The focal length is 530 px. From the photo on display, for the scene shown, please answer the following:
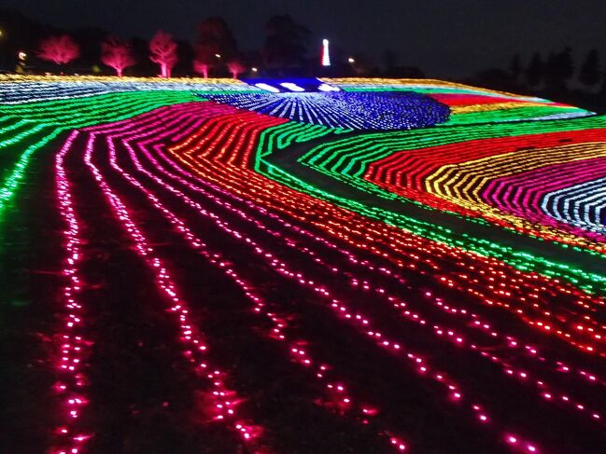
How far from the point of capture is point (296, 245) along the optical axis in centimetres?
747

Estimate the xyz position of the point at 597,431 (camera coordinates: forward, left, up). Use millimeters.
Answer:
(3787, -2098, -1458)

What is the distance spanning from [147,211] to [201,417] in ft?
17.4

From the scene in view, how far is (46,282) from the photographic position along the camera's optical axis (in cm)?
506

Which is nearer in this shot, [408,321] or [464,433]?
[464,433]

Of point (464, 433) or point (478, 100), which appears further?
point (478, 100)

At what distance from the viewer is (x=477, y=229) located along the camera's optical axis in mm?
10208

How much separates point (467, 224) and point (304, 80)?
112 feet

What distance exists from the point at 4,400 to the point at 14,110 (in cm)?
1689

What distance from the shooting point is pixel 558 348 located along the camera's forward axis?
16.8ft

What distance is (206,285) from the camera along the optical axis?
218 inches

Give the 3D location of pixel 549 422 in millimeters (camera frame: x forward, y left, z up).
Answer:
(3840, -1782, -1418)

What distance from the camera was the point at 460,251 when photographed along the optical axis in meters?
8.38

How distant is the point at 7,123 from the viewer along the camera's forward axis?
15.2 m

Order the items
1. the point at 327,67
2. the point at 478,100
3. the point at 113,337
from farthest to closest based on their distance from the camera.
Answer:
the point at 327,67 → the point at 478,100 → the point at 113,337

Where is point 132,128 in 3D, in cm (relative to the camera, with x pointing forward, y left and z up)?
(1836, 590, 342)

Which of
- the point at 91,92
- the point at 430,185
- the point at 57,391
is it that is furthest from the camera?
the point at 91,92

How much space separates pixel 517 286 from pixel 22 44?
60620 mm

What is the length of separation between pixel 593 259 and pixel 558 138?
866 inches

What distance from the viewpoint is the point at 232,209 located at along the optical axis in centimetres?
917

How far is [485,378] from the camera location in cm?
433

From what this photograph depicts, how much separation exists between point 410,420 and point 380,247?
4452 millimetres

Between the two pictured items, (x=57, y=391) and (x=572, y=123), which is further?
(x=572, y=123)
